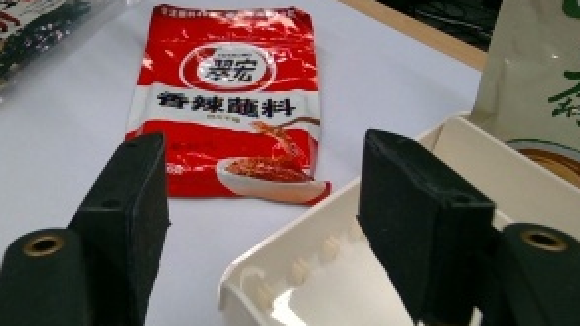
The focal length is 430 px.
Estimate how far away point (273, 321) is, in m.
0.229
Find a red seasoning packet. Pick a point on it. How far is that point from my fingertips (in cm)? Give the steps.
Where the fingertips would meet: at (261, 158), depth ≈ 11.2 cm
Red seasoning packet: at (227, 92), depth ≈ 36.8 cm
Ahead = object depth - fingertip depth = 36.8 - 11.2 = 25.6 cm
Right of the fingertips ≈ -0.9 cm
Down from the fingertips ≈ -4.1 cm
Distance = √(ahead² + right² + down²) = √(25.6² + (-0.9)² + (-4.1)²) = 25.9 cm
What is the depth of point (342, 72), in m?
0.401
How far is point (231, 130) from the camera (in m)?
0.321
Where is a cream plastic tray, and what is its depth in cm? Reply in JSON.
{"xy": [314, 315], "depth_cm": 23.2}
